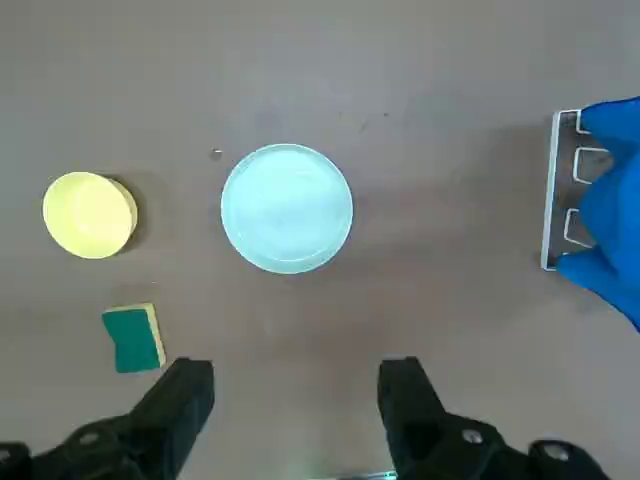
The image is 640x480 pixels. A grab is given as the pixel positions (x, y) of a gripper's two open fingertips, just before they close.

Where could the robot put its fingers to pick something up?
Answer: [[92, 162], [98, 193]]

